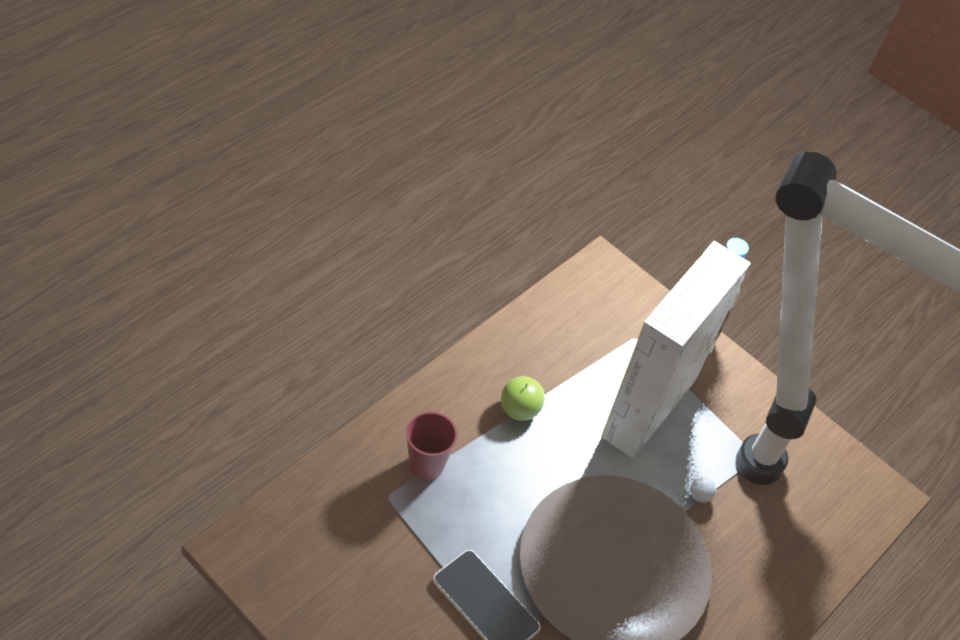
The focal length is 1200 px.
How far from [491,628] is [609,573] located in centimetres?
18.3

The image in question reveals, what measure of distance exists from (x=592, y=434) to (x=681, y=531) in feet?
0.63

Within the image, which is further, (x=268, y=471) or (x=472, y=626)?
(x=268, y=471)

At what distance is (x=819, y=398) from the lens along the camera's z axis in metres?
2.59

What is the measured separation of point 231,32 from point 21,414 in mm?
1199

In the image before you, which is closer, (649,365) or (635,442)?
(649,365)

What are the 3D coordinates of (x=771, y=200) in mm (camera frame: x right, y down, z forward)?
(712, -292, 2935)

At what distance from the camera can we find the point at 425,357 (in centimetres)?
253.5

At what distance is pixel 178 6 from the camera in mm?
3102

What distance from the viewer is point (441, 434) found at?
65.30 inches

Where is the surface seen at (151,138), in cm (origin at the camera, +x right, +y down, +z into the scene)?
(-77.0, -42.5, 281.5)

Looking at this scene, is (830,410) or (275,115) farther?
(275,115)

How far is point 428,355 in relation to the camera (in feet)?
8.33

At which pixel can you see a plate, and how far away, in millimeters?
(615, 561), 1625 millimeters

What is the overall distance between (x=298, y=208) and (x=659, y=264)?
32.99 inches

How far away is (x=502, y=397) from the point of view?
1724mm

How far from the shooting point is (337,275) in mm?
2638

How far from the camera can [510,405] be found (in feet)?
5.61

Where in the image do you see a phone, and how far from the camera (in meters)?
(485, 600), 1.565 meters
